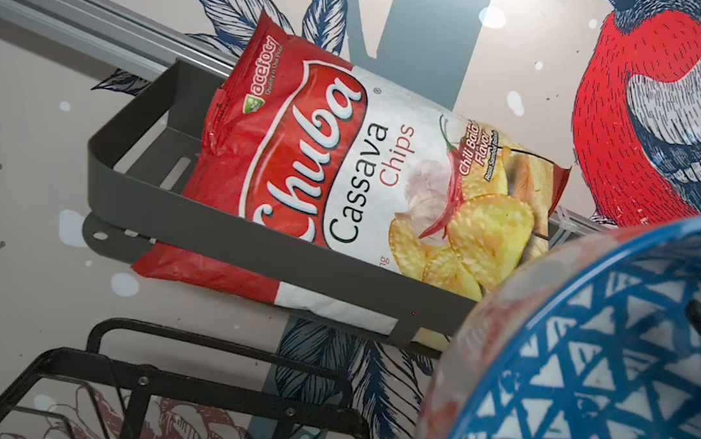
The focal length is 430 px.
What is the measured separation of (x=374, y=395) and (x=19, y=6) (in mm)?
439

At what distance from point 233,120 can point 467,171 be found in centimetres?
16.0

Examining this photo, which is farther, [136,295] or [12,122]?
[136,295]

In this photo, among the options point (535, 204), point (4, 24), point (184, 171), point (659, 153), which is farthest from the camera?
point (659, 153)

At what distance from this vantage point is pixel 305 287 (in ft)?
0.890

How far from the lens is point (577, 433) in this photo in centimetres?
11.7

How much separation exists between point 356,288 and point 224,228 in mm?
81

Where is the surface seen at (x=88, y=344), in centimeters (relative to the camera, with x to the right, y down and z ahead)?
(-15.4, 7.0, 29.5)

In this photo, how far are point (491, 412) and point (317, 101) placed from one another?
226 mm

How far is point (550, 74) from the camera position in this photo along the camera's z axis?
392mm

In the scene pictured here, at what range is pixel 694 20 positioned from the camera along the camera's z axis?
14.68 inches

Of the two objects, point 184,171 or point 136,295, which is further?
point 136,295

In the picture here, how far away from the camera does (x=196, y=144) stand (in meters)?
0.359

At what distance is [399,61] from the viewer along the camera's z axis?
0.391 m

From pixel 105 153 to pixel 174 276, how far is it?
0.075m

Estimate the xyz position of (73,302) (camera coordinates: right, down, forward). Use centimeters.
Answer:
(-25.2, 7.2, 45.5)

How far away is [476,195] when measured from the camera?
0.303m

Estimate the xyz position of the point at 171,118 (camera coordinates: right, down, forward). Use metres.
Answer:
(-0.131, -0.072, 0.354)

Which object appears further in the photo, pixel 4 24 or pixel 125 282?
pixel 125 282

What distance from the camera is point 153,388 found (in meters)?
0.308

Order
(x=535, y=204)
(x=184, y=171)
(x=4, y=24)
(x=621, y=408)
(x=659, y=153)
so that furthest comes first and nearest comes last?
1. (x=659, y=153)
2. (x=4, y=24)
3. (x=184, y=171)
4. (x=535, y=204)
5. (x=621, y=408)

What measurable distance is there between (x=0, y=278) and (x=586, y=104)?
565 mm

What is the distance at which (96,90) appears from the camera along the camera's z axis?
1.305 ft
